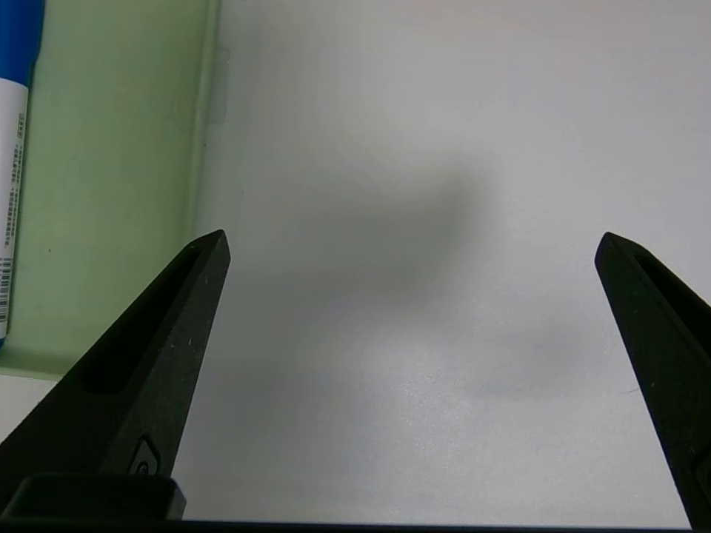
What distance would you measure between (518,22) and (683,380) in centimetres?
18.2

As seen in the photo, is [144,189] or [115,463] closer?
[115,463]

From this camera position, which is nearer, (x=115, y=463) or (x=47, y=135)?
(x=115, y=463)

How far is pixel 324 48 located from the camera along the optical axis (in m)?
0.21

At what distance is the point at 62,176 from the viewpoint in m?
0.20

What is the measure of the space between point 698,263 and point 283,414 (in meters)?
0.20

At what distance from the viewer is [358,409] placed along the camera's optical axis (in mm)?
205

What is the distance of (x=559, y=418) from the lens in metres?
0.21

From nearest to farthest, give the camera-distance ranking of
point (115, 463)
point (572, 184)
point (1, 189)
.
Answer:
point (115, 463)
point (1, 189)
point (572, 184)

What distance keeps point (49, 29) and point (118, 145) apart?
0.182 ft

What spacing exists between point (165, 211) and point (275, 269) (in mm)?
51

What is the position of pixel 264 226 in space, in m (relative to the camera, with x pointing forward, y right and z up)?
(0.206, -0.038, 0.017)

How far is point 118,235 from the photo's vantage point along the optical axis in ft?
0.66

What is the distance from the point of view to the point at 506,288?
0.682 ft

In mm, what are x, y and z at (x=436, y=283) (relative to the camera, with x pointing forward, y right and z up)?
(207, 35, -7)

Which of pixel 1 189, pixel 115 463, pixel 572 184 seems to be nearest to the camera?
pixel 115 463

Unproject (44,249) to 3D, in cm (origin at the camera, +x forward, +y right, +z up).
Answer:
(20.1, -12.8, 0.7)

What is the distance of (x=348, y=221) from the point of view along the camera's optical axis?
207 millimetres

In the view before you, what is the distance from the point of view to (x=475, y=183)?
0.686ft

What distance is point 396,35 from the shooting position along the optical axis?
21.1 centimetres

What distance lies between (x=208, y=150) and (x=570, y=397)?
18.9 cm

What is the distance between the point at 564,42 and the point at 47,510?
0.790 ft
